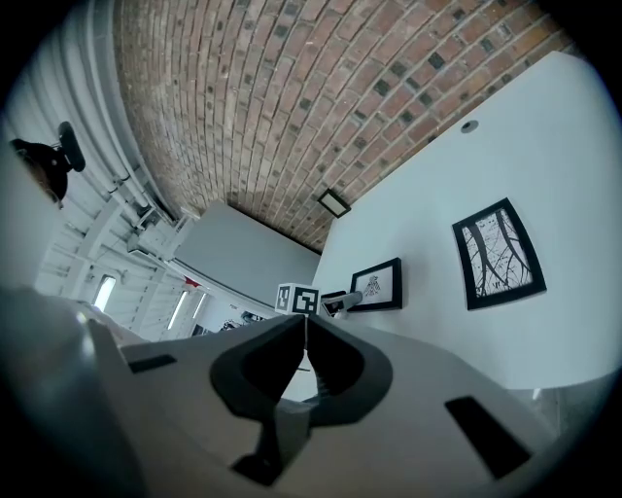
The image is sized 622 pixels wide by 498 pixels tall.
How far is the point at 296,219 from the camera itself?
3.248 ft

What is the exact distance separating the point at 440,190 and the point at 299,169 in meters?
0.567

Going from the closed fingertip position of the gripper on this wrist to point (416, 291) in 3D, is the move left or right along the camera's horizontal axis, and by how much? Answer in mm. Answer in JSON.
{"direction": "right", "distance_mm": 210}

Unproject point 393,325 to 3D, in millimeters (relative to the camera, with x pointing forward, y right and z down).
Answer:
(244, 165, 157)

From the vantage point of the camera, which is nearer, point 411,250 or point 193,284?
point 411,250

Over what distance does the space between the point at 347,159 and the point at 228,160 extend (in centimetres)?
64.2

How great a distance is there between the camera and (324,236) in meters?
1.060

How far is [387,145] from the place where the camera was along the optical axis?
42.9 centimetres

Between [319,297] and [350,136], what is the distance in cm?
54.0

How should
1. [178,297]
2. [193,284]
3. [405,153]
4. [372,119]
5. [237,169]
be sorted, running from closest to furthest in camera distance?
1. [372,119]
2. [405,153]
3. [237,169]
4. [193,284]
5. [178,297]

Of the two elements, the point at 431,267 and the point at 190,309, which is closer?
the point at 431,267

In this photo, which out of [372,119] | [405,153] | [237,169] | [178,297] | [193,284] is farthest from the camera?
[178,297]

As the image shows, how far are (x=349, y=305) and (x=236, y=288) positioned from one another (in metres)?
0.745

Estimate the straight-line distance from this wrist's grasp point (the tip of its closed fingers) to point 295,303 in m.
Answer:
0.181

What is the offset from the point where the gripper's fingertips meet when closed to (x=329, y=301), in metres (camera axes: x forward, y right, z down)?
(0.217, 0.055, 0.076)

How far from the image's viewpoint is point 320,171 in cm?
62.3

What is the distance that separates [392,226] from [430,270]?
7.32 inches

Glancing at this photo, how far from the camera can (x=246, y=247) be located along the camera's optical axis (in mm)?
947

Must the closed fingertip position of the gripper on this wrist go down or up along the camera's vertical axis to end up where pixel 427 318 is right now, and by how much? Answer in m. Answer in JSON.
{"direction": "down", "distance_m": 0.070}

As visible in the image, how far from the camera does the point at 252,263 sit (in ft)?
3.049

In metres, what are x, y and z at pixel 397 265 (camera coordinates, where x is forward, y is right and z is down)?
(0.295, 0.195, 0.044)

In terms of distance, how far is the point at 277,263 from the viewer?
1.007 metres

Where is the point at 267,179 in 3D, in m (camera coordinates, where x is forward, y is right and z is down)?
(0.757, -0.227, -0.362)

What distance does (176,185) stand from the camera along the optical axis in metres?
1.076

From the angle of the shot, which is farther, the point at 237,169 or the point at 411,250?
the point at 237,169

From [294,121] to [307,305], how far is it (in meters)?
0.616

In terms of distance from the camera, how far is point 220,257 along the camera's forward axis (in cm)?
84.9
